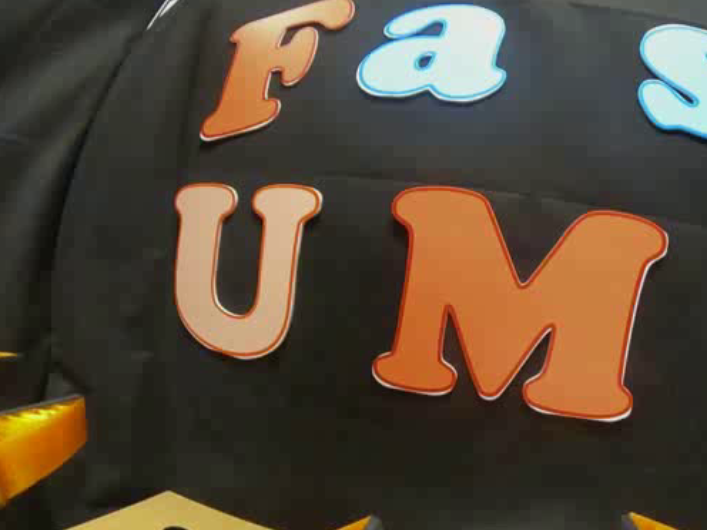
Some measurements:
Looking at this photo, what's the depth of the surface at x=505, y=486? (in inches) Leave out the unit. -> 20.3
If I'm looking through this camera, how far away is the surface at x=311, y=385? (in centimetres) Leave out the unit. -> 63.6
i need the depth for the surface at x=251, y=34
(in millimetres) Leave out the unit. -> 746
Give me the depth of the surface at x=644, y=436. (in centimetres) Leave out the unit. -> 45.0
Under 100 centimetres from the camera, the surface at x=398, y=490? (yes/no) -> Yes
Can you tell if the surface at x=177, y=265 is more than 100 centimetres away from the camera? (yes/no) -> No
